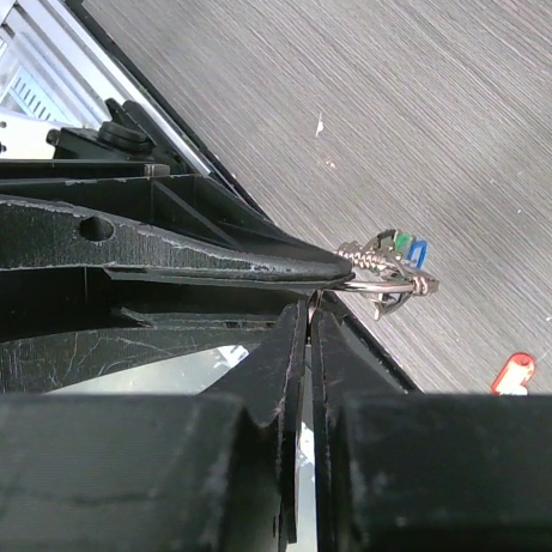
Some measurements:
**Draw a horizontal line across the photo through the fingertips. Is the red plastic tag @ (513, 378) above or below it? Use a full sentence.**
In the photo, the red plastic tag @ (513, 378) is below the fingertips.

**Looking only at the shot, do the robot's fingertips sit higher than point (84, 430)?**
Yep.

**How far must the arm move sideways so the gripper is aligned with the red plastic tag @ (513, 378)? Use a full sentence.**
The left-right offset of the red plastic tag @ (513, 378) with respect to the end effector is 17.4 centimeters right.

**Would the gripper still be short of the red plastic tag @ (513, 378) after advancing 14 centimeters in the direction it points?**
nope

